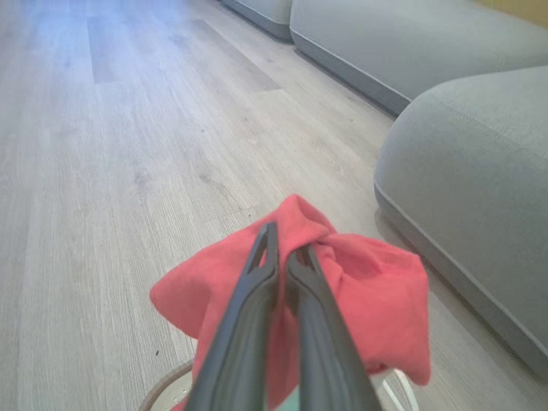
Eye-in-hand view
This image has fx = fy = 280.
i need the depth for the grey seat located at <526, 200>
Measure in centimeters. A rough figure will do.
37 cm.

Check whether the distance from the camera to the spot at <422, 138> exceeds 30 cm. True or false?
True.

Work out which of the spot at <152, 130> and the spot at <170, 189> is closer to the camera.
The spot at <170, 189>.

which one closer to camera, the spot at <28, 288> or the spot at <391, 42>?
The spot at <28, 288>.

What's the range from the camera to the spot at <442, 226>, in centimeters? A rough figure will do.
50 cm.

